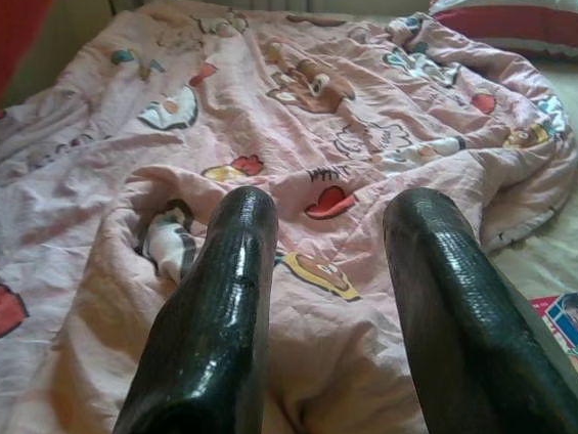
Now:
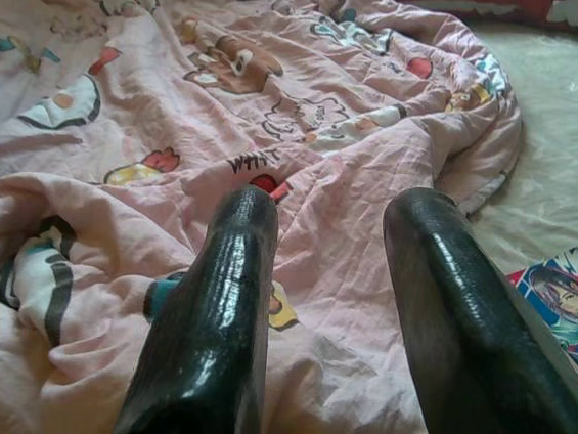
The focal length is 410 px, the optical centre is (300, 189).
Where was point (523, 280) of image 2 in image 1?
[556, 304]
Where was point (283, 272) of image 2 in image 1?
[347, 267]
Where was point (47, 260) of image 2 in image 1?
[175, 231]
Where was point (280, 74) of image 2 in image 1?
[353, 98]
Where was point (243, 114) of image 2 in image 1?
[318, 131]
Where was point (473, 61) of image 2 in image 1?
[536, 102]
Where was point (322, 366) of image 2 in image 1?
[378, 331]
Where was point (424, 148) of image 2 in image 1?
[477, 179]
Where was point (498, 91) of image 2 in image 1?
[557, 132]
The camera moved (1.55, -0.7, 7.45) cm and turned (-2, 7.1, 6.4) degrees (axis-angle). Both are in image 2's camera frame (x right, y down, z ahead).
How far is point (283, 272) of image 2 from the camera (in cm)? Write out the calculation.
Match in image 1: (347, 267)
Lens distortion: small
Corrected for the turn = (347, 267) rotated by (2, -7.1, -6.4) degrees = (303, 249)
Shift in y = 249 - 272 = -23 px
Pixels from centre = 249 - 189 = 60 px
Depth = (focal length · move down - pixels from centre · move ahead) / shift = (410 · (-0.7) - 60 · 7.45) / (-23) = (-287 - 447) / (-23) = -734 / (-23) = 31.9 cm
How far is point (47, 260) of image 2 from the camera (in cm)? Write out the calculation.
Match in image 1: (175, 231)
Lens distortion: small
Corrected for the turn = (175, 231) rotated by (2, -7.1, -6.4) degrees = (123, 235)
Shift in x = 123 - 47 = 76 px
Pixels from centre = 123 - 300 = -177 px
Depth = (focal length · move right - pixels from centre · move ahead) / shift = (410 · 1.55 - (-177) · 7.45) / 76 = (635.5 - (-1318.65)) / 76 = 1954.15 / 76 = 25.7 cm
